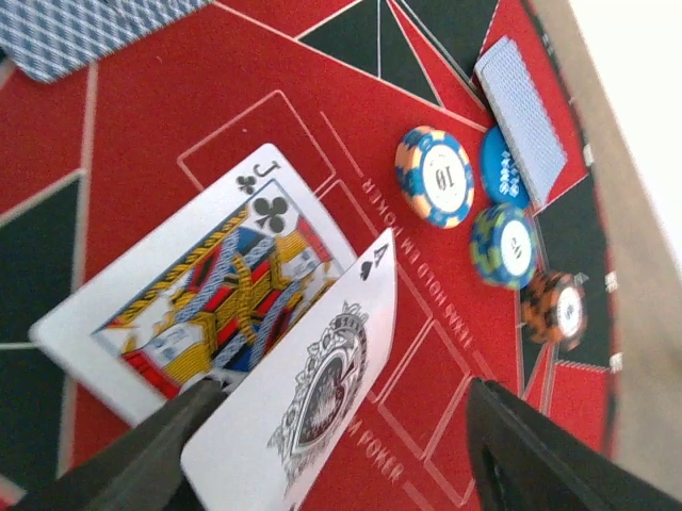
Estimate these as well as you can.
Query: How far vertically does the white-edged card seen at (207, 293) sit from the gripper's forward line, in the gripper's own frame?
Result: up 1.2 centimeters
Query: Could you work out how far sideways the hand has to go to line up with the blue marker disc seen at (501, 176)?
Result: right 8.1 centimeters
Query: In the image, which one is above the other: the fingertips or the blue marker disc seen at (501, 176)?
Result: the blue marker disc seen at (501, 176)
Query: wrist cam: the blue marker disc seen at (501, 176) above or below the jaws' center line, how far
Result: up 1.7 centimeters
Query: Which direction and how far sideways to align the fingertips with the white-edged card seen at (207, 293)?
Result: left 3.9 centimeters
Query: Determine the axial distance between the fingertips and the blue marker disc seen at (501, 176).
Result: around 14.3 centimeters
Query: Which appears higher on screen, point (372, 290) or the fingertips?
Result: point (372, 290)
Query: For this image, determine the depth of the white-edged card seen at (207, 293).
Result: around 11.8 centimeters
